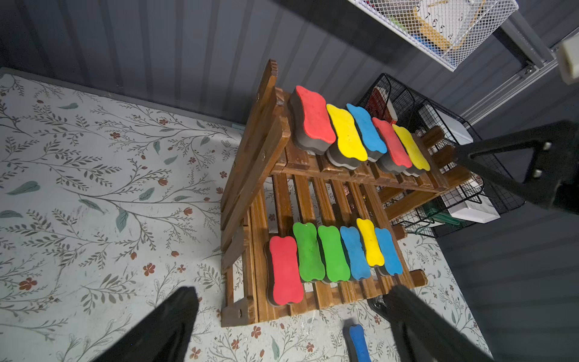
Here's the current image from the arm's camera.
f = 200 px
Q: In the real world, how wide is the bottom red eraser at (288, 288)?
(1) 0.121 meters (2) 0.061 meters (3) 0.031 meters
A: 3
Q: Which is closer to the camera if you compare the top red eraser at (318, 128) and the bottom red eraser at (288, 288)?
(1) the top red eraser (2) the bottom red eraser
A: 1
